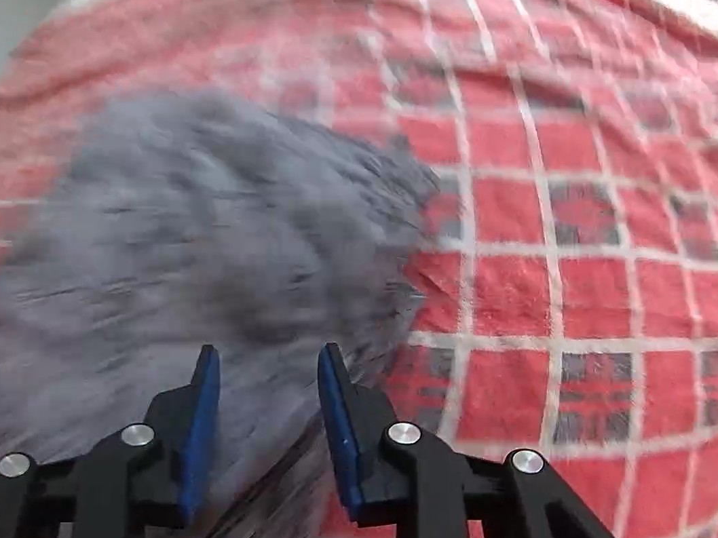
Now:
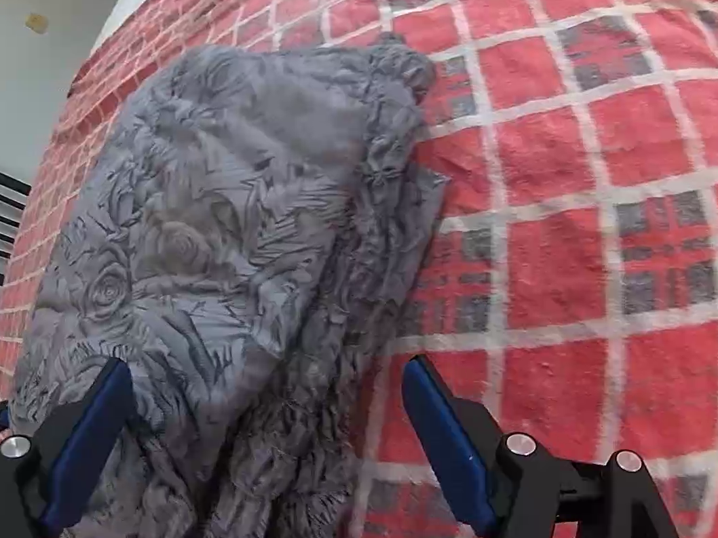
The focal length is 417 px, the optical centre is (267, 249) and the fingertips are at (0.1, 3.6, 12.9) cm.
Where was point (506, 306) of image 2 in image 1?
[456, 421]
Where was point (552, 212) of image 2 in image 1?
[510, 348]
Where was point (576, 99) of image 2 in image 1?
[551, 252]
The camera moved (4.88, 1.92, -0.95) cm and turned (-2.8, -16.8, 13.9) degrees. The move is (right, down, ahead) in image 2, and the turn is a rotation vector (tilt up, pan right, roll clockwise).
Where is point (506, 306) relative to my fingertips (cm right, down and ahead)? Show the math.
In image 1: (456, 421)
Lens distortion: too large to triangulate
Depth by eye ~ 13.5 cm
Right of the camera ~ 8.8 cm
Down from the camera ~ 2.1 cm
Offset = (right, down, depth) - fingertips = (8.8, 2.1, 13.5) - (0.1, 3.6, 12.9) = (8.7, -1.5, 0.6) cm
Would the fingertips close on that exact spot? no
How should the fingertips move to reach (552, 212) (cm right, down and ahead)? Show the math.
In image 1: (510, 348)
Lens distortion: noticeable, but triangulation still works here
Corrected for the turn = (510, 348) rotated by (2.8, 16.8, -13.9) degrees = (732, 256)
Disparity in x = 732 - 552 = 180 px
Pixels from centre = 732 - 267 = 465 px
Depth = (focal length * move right - pixels from centre * move ahead) / disparity = (417 * 4.88 - 465 * (-0.95)) / 180 = (2034.96 - (-441.75)) / 180 = 2476.71 / 180 = 13.8 cm
Right of the camera ~ 11.4 cm
Down from the camera ~ -1.5 cm
Offset = (right, down, depth) - fingertips = (11.4, -1.5, 13.8) - (0.1, 3.6, 12.9) = (11.3, -5.1, 0.9) cm
Would the fingertips close on that exact spot? no
